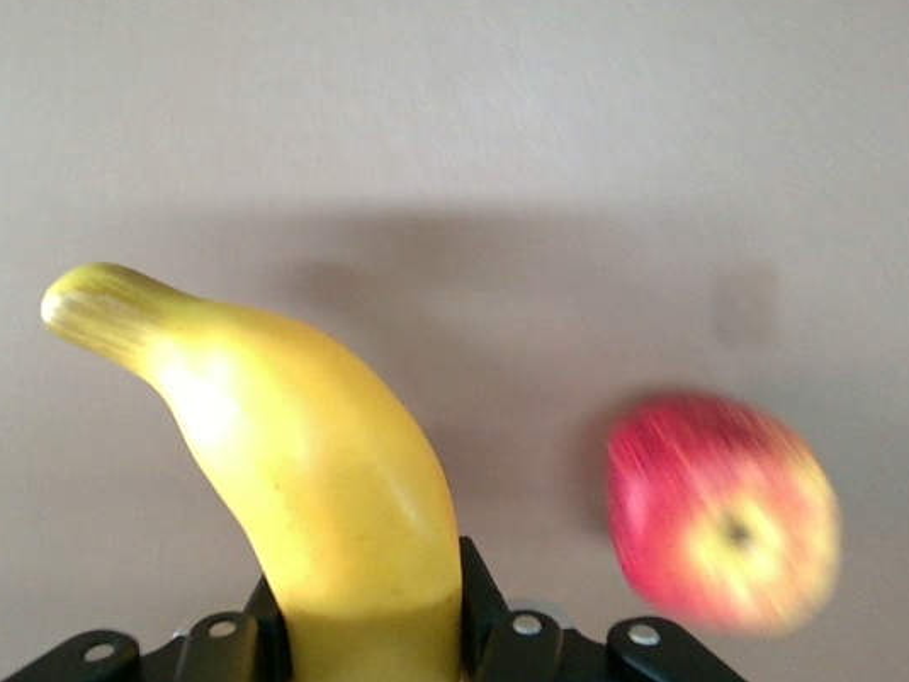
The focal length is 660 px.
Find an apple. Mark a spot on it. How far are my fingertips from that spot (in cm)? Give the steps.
Where the fingertips would meet: pixel (381, 572), depth ≈ 16.4 cm
Apple: pixel (721, 502), depth ≈ 19.3 cm
Ahead = object depth − fingertip depth = 19.3 − 16.4 = 2.9 cm
Right of the fingertips ≈ 9.8 cm
Down from the fingertips ≈ -1.0 cm
Straight-line distance = √(ahead² + right² + down²) = √(2.9² + 9.8² + (-1.0)²) = 10.3 cm
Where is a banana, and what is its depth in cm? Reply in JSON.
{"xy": [321, 465], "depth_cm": 11.4}
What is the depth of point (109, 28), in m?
0.23
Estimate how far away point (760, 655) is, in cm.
26.8
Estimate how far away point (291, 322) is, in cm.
13.3
